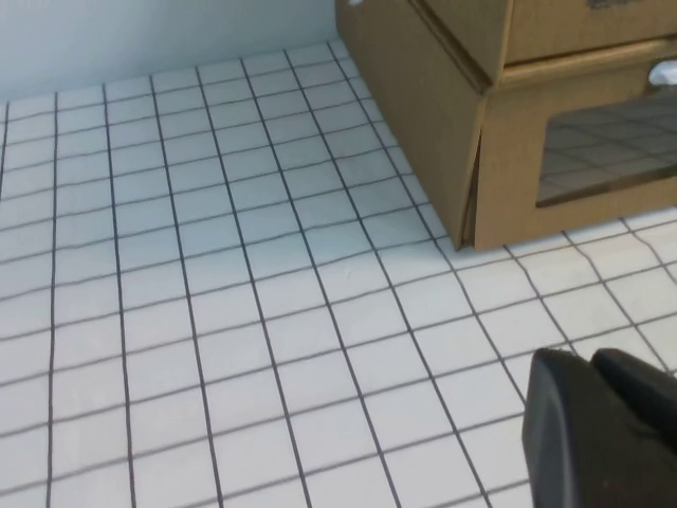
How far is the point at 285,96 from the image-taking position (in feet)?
1.954

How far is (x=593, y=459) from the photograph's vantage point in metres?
0.081

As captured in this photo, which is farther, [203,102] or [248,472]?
[203,102]

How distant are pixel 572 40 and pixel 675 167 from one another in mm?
161

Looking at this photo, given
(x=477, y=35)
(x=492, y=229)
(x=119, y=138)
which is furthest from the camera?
(x=119, y=138)

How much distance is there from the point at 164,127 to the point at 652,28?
1.288ft

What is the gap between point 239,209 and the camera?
0.501 metres

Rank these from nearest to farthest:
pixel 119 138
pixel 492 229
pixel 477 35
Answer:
pixel 477 35, pixel 492 229, pixel 119 138

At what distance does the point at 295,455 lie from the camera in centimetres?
36.6

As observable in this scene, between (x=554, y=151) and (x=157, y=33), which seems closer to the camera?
(x=554, y=151)

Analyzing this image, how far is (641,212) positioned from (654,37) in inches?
6.11

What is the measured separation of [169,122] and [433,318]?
0.309 metres

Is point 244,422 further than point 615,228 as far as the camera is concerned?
No

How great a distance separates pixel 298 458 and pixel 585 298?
0.710ft

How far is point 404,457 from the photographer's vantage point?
0.363m

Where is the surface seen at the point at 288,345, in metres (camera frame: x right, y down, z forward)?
(-0.028, 0.054, 0.416)

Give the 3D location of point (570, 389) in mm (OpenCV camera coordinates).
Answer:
(37, 20, 99)

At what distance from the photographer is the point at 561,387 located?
0.100m

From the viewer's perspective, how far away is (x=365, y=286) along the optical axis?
1.460ft

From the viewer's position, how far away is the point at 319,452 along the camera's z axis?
1.204ft

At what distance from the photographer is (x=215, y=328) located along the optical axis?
1.401 feet

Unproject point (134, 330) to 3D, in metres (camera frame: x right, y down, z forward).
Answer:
(-0.131, 0.046, 0.429)

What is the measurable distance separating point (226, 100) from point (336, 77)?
4.19 inches
